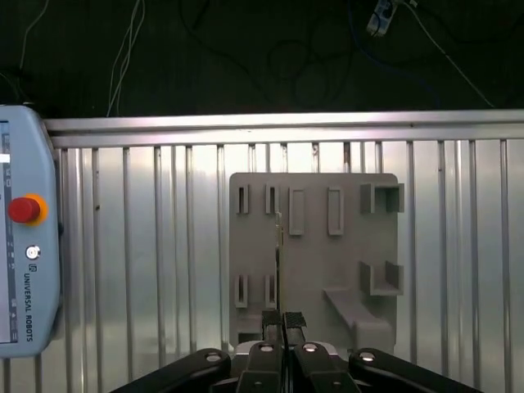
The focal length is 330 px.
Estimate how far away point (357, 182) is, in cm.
39.9
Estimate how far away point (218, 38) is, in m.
1.237
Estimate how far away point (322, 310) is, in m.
0.400
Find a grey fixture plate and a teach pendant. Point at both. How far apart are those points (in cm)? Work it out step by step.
Grey fixture plate: at (315, 246), depth ≈ 39.9 cm
Teach pendant: at (24, 246), depth ≈ 37.4 cm
Offset in the image plane ≈ 34.3 cm
Depth offset = 39.9 - 37.4 = 2.5 cm
Straight-line distance = sqrt(offset in the image plane^2 + depth offset^2) = sqrt(34.3^2 + 2.5^2) = 34.4 cm
